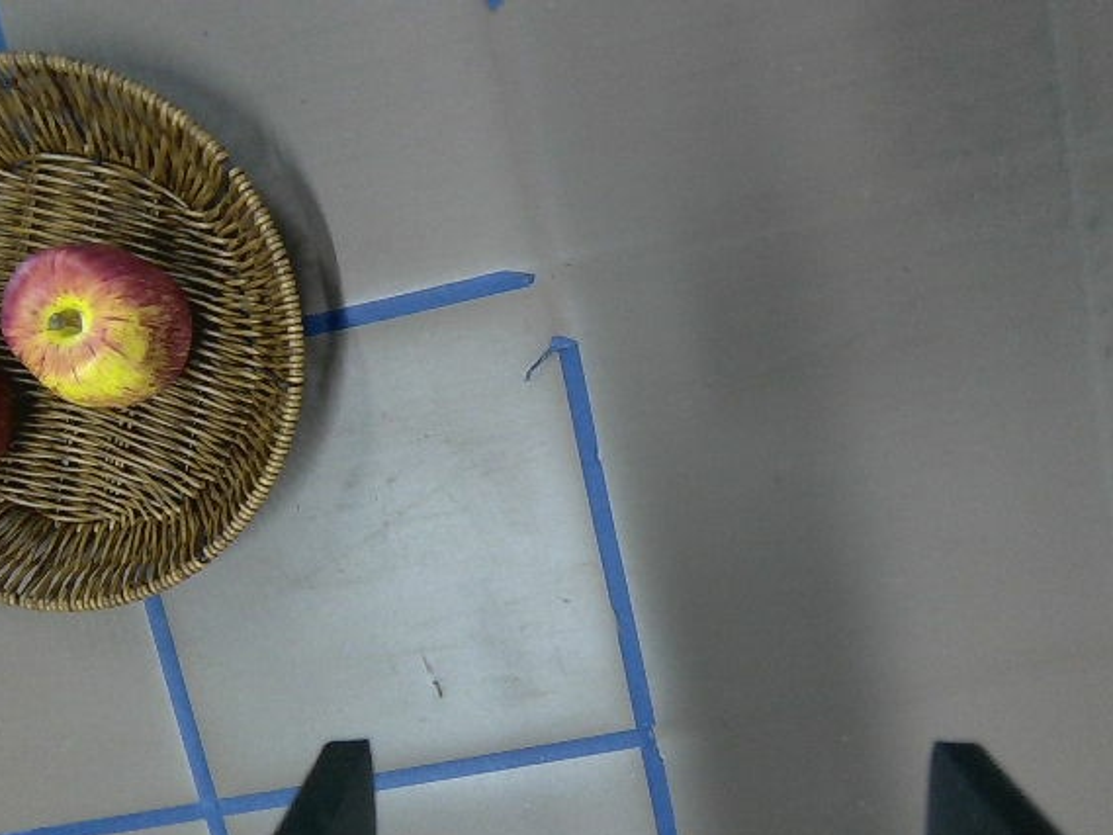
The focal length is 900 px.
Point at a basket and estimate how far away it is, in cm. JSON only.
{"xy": [106, 507], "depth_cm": 45.3}
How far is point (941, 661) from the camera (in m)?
0.439
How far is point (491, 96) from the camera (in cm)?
41.5
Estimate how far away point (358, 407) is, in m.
0.440
